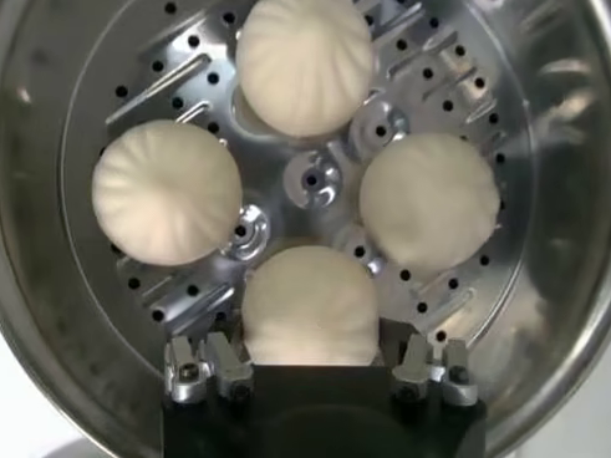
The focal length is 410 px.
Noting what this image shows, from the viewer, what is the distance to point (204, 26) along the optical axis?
0.232m

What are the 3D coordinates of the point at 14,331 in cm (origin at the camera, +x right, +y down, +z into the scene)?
(-11.6, 4.1, 15.6)

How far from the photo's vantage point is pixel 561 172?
227mm

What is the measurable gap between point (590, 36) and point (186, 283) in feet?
0.776

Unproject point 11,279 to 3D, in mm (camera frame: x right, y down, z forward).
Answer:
(-123, 21, 164)

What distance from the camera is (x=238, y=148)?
238 millimetres

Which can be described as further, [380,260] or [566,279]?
[380,260]

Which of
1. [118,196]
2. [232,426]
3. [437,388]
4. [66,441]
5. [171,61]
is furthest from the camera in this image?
[66,441]

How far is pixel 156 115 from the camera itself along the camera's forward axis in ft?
0.760

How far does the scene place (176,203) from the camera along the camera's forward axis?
7.29 inches

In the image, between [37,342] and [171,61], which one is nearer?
[37,342]

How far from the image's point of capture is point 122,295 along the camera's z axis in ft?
0.763

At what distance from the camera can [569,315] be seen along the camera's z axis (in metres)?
0.193

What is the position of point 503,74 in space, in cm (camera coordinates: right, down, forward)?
(11.8, -9.3, 24.7)

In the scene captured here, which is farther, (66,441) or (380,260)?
(66,441)

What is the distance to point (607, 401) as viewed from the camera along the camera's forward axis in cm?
34.1

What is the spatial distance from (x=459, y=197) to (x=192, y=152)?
0.131 metres

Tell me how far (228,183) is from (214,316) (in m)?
0.085

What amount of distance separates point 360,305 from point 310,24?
0.474 ft

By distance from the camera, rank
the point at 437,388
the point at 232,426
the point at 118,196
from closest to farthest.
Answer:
the point at 232,426, the point at 437,388, the point at 118,196

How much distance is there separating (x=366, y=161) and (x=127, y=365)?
0.178 metres

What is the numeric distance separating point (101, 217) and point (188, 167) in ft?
0.161

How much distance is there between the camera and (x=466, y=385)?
0.498 ft
